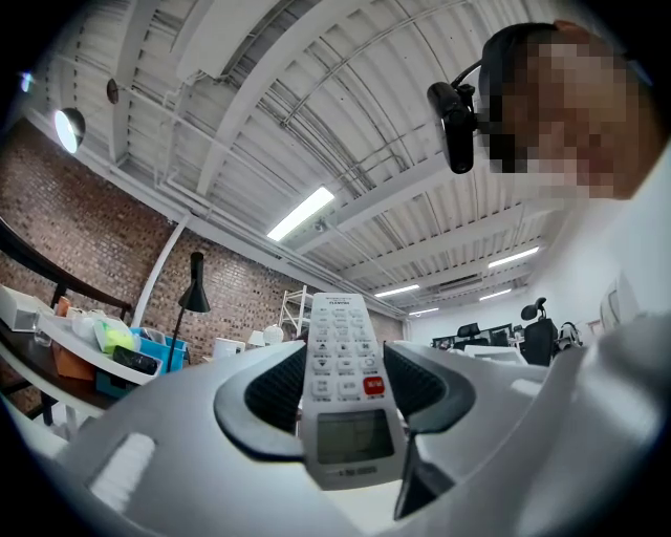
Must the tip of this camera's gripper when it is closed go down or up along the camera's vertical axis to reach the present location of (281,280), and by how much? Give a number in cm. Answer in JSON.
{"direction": "down", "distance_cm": 24.7}

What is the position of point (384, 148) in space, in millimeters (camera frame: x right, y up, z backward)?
(512, 1351, -1557)

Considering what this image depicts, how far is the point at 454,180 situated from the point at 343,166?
60.84 inches

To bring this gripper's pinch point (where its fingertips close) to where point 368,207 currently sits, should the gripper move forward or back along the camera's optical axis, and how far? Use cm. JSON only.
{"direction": "forward", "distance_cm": 186.4}

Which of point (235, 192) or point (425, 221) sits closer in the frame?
point (235, 192)

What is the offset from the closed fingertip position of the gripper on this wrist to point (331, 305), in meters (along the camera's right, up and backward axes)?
(-0.014, 0.023, -0.006)

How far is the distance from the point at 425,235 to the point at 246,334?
3.57 metres

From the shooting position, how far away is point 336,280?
12.701ft

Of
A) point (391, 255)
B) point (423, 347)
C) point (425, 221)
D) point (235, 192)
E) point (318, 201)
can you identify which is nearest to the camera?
point (423, 347)

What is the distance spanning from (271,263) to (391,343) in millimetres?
3147

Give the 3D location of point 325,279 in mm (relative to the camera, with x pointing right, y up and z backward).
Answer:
(-344, -342, -3818)

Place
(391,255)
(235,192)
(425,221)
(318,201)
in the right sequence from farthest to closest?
(391,255)
(425,221)
(235,192)
(318,201)

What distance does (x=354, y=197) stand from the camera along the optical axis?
2.19m

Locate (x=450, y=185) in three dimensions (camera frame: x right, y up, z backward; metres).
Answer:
(1.558, 1.135, -1.839)

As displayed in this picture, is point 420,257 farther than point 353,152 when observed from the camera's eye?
Yes

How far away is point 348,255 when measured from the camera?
3496 mm

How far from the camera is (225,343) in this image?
0.79 meters

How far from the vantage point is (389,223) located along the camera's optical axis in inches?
102.61

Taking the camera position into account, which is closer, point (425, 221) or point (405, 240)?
point (425, 221)

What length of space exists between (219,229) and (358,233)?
2463mm

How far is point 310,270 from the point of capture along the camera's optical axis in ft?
11.01

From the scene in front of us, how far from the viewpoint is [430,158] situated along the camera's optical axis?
5.054ft

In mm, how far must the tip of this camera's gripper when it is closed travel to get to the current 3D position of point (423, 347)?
51

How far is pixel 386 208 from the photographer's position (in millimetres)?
1968

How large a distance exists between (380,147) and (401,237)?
172.4 cm

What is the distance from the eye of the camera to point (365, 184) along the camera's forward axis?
78.11 inches

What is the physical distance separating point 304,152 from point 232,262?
2.03 meters
